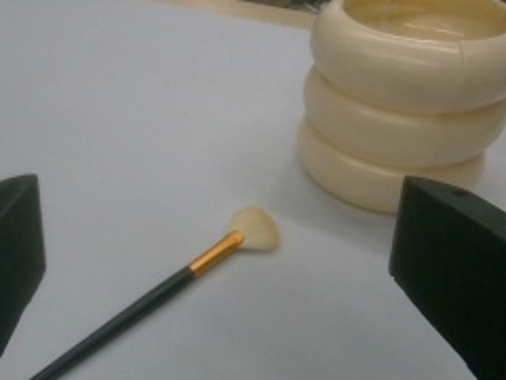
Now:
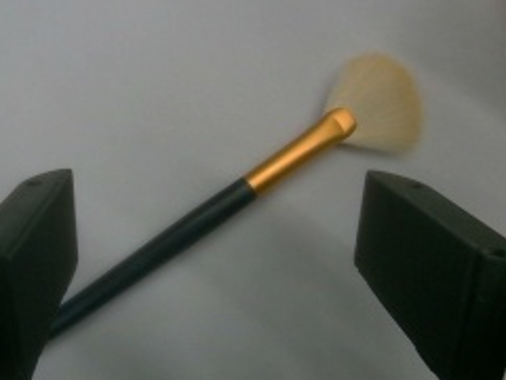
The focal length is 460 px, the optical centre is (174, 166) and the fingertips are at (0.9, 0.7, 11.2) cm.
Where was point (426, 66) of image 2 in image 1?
[279, 212]
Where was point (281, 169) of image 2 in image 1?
[208, 261]
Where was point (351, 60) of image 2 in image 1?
[238, 209]
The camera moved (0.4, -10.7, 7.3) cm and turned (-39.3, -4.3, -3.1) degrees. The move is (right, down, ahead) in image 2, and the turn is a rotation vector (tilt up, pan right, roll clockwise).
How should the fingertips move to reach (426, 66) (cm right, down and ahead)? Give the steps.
Same point in image 1: (279, 212)
Lens distortion: small
Without the rotation = (279, 212) rotated by (39.3, 4.3, 3.1) degrees = (348, -134)
Disparity in y = -134 − 66 = -200 px
Pixels from centre = -134 − 166 = -300 px
Depth = (focal length × move down − pixels from centre × move ahead) / disparity = (460 × (-10.7) − (-300) × 7.3) / (-200) = (-4922 − (-2190)) / (-200) = -2732 / (-200) = 13.7 cm
Right of the camera = (x − centre x) × depth / focal length = (426 − 174) × 13.7 / 460 = 7.5 cm
Down from the camera = (y − centre y) × depth / focal length = (66 − 166) × 13.7 / 460 = -3.0 cm
Offset = (right, down, depth) − fingertips = (7.5, -3.0, 13.7) − (0.9, 0.7, 11.2) = (6.6, -3.7, 2.5) cm
Between the fingers? no
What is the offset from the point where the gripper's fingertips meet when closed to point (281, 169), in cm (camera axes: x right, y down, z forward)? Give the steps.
Same point in image 1: (208, 261)
Lens distortion: small
Without the rotation = (208, 261) rotated by (39.3, 4.3, 3.1) degrees = (254, -72)
Disparity in y = -72 − 169 = -241 px
Pixels from centre = -72 − 166 = -238 px
Depth = (focal length × move down − pixels from centre × move ahead) / disparity = (460 × (-10.7) − (-238) × 7.3) / (-241) = (-4922 − (-1737.4)) / (-241) = -3184.6 / (-241) = 13.2 cm
Right of the camera = (x − centre x) × depth / focal length = (281 − 174) × 13.2 / 460 = 3.1 cm
Down from the camera = (y − centre y) × depth / focal length = (169 − 166) × 13.2 / 460 = 0.1 cm
Offset = (right, down, depth) − fingertips = (3.1, 0.1, 13.2) − (0.9, 0.7, 11.2) = (2.2, -0.6, 2.0) cm
Between the fingers? no
